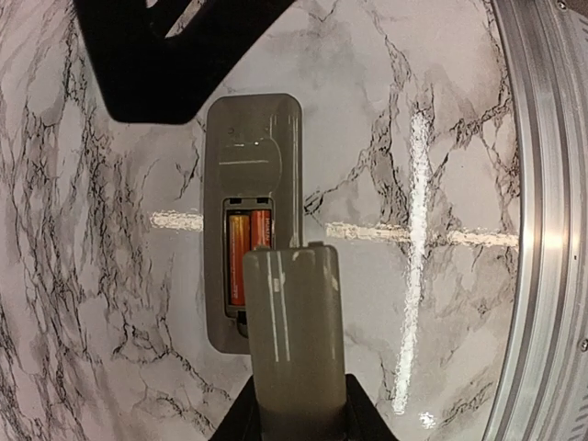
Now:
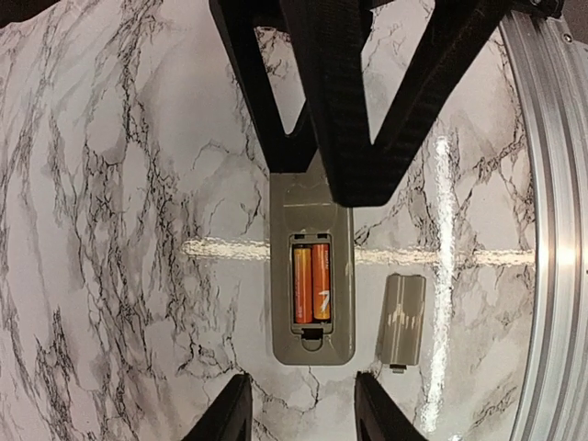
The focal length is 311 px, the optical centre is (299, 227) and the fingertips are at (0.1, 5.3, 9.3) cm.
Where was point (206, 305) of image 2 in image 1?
[138, 281]
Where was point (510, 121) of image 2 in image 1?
[495, 82]
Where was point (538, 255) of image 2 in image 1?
[523, 235]
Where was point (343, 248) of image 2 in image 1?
[287, 216]
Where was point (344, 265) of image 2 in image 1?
[288, 237]
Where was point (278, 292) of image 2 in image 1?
[212, 267]
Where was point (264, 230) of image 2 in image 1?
[200, 194]
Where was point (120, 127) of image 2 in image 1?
[60, 85]
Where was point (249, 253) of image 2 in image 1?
[184, 221]
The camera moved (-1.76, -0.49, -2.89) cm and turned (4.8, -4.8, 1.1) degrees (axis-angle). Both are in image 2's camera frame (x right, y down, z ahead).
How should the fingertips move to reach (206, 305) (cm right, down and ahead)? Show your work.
In image 1: (138, 281)
Lens distortion: too large to triangulate
Estimated depth ~ 19.8 cm
Right of the camera ~ -6.3 cm
Down from the camera ~ 5.3 cm
From the fingertips = (right, down, depth) - fingertips = (-6.3, 5.3, 19.8) - (0.1, 5.3, 9.3) = (-6.4, 0.0, 10.5) cm
If I closed now, would that point be between the fingertips? no
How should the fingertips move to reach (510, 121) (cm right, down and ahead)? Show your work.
In image 1: (495, 82)
Lens distortion: too large to triangulate
Estimated depth ~ 18.3 cm
Right of the camera ~ 15.5 cm
Down from the camera ~ -7.7 cm
From the fingertips = (right, down, depth) - fingertips = (15.5, -7.7, 18.3) - (0.1, 5.3, 9.3) = (15.4, -13.0, 9.0) cm
If I closed now, would that point be between the fingertips? no
